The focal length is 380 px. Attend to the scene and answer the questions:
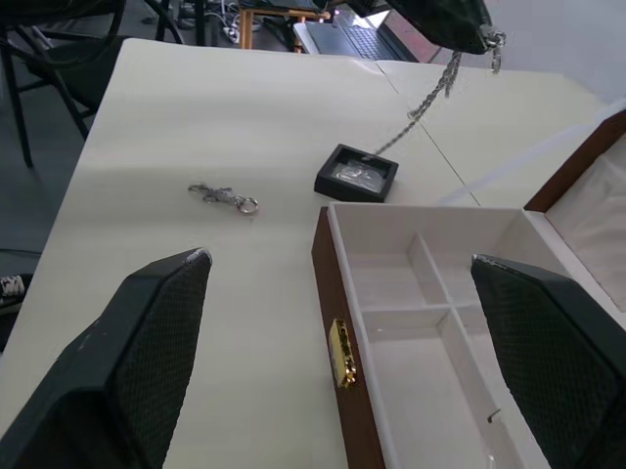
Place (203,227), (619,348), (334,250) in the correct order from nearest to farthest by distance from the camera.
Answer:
(619,348), (334,250), (203,227)

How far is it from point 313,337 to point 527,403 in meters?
0.205

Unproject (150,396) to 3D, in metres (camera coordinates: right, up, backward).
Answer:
(-0.028, -0.029, -0.066)

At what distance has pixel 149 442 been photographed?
0.216 feet

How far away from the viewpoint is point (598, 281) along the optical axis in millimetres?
286

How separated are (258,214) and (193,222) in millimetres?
60

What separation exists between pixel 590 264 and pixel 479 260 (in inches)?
10.18

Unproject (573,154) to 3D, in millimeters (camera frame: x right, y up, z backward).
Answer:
(212, 63, -305)

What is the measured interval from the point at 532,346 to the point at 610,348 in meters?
0.016

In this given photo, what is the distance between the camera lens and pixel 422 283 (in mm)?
315

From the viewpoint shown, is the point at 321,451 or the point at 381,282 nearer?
the point at 321,451

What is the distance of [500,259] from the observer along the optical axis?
0.318 ft

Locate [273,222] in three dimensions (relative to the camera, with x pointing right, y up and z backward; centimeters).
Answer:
(-3.5, 0.9, -35.5)

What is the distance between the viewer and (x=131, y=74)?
1.725ft

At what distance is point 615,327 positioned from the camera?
65mm

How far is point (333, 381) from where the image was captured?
0.252 meters

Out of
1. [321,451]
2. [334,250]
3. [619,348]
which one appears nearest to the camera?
[619,348]

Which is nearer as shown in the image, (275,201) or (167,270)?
(167,270)

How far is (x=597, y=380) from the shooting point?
0.061 metres

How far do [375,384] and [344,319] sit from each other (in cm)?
4.9

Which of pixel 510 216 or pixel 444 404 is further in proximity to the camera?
pixel 510 216

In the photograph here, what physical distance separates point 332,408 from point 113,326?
0.204 meters

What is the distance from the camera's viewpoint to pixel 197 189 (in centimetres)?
37.4
